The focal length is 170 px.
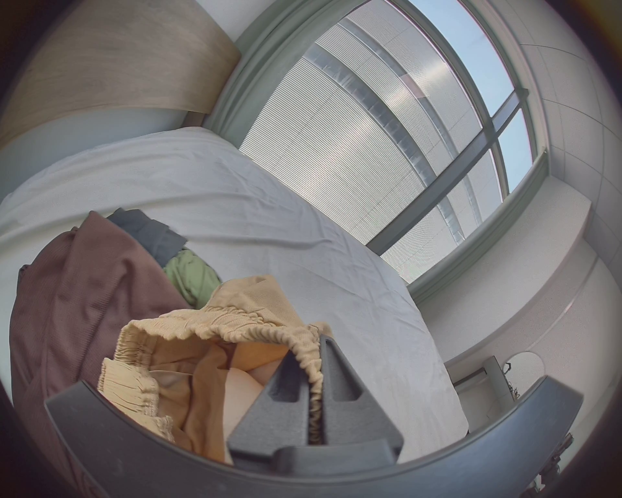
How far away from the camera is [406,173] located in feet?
3.80

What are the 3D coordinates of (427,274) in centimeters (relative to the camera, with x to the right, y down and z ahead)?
(127.7, 27.4, 160.1)

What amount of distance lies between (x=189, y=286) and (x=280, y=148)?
1062 millimetres

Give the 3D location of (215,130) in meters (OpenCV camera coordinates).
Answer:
(-0.554, -0.692, 0.772)

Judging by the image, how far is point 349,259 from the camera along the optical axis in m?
0.85

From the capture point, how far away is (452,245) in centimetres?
150.4

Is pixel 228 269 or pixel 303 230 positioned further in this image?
pixel 303 230

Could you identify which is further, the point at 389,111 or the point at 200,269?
the point at 389,111

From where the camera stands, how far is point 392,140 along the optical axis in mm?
1003

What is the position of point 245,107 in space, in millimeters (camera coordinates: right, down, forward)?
(-357, -778, 717)

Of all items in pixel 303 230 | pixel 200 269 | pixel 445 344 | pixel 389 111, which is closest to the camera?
pixel 200 269

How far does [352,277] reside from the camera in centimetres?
71.7

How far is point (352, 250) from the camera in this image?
0.99m

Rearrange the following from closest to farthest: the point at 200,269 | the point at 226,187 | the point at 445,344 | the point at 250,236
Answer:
the point at 200,269, the point at 250,236, the point at 226,187, the point at 445,344

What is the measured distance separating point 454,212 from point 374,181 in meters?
0.90

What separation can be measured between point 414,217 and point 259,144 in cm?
130.8

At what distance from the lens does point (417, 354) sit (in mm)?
626

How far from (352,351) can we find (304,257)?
12.57 inches

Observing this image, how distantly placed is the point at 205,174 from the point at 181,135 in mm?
317

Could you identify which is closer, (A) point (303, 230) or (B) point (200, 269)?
(B) point (200, 269)

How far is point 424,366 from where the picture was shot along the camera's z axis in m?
0.59

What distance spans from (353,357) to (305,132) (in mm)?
1182

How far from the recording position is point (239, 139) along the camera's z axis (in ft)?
2.78
